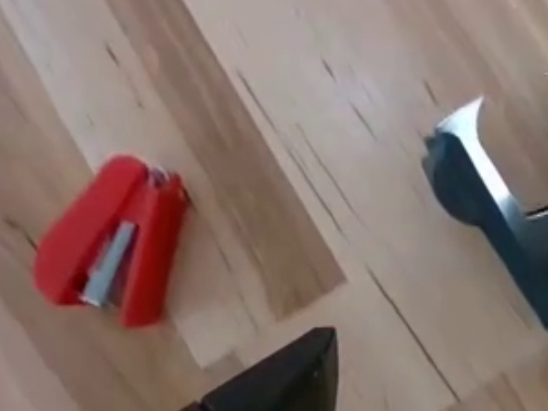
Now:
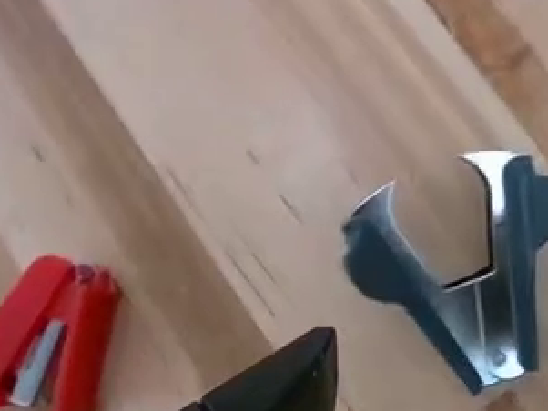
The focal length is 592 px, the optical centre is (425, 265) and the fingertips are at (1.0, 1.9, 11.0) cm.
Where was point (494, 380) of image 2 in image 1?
out of view
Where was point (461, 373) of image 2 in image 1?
[535, 305]
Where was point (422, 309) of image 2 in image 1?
[501, 234]
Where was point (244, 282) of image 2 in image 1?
[311, 193]
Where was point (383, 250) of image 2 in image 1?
[465, 169]
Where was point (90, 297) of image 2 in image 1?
[160, 201]
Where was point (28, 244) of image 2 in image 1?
[99, 146]
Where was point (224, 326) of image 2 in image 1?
[290, 235]
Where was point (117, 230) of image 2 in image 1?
[188, 133]
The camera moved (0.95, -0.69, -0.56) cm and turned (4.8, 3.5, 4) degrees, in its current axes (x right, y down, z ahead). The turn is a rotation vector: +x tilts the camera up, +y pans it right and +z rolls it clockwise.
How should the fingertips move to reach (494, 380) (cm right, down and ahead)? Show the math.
In image 1: out of view, so can't triangulate
Estimated depth ~ 14.2 cm
Right of the camera = (x - centre x) * depth / focal length = (494 - 425) * 14.2 / 592 = 1.7 cm
Down from the camera = (y - centre y) * depth / focal length = (380 - 265) * 14.2 / 592 = 2.8 cm
Offset = (right, down, depth) - fingertips = (1.7, 2.8, 14.2) - (1.0, 1.9, 11.0) = (0.7, 0.9, 3.2) cm
Is that point where the fingertips would close? no
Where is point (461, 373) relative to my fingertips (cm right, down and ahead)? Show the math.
In image 1: (535, 305)
Lens distortion: small
With the camera's turn undone = (535, 305) rotated by (-4.8, -3.5, -4) degrees = (503, 348)
Disparity in x = 503 - 461 = 42 px
Pixels from centre = 503 - 425 = 78 px
Depth = (focal length * move right - pixels from centre * move ahead) / disparity = (592 * 0.95 - 78 * (-0.56)) / 42 = (562.4 - (-43.68)) / 42 = 606.08 / 42 = 14.4 cm
Right of the camera = (x - centre x) * depth / focal length = (461 - 425) * 14.4 / 592 = 0.9 cm
Down from the camera = (y - centre y) * depth / focal length = (373 - 265) * 14.4 / 592 = 2.6 cm
Offset = (right, down, depth) - fingertips = (0.9, 2.6, 14.4) - (1.0, 1.9, 11.0) = (-0.1, 0.7, 3.4) cm
Is that point where the fingertips would close? no
